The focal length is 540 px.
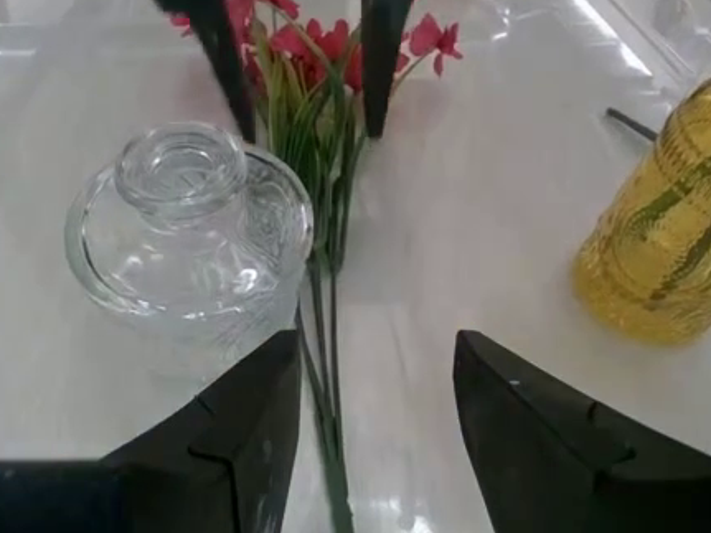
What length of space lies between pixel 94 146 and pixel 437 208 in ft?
0.60

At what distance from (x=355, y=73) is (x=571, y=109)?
14.6 cm

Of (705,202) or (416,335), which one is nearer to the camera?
(705,202)

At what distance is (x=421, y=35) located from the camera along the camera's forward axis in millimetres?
314

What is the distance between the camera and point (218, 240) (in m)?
0.14

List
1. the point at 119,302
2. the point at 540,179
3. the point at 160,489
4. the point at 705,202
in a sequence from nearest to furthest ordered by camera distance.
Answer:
the point at 160,489 < the point at 119,302 < the point at 705,202 < the point at 540,179

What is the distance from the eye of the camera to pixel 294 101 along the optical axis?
0.909ft

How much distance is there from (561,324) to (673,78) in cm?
24.4

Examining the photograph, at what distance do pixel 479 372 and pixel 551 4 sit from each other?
0.42m

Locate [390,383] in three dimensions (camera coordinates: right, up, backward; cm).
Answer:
(1.4, -4.7, -21.4)

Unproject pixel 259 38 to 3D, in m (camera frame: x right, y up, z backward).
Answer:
(-0.053, 0.126, -0.291)

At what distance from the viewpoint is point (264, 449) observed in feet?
0.23

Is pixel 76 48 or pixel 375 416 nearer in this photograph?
pixel 375 416

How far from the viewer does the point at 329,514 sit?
0.18m

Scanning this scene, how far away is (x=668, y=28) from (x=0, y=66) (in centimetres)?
47.4

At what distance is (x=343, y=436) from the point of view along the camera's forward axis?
0.651ft

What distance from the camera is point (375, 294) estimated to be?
0.783ft

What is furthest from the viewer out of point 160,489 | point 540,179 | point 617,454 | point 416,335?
point 540,179

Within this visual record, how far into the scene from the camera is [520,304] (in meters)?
0.25

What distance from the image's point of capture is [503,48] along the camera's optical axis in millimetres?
378

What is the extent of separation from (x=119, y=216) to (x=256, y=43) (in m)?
0.18

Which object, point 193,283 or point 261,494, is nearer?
point 261,494

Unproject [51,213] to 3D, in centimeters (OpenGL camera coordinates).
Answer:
(-14.4, 2.5, -24.4)
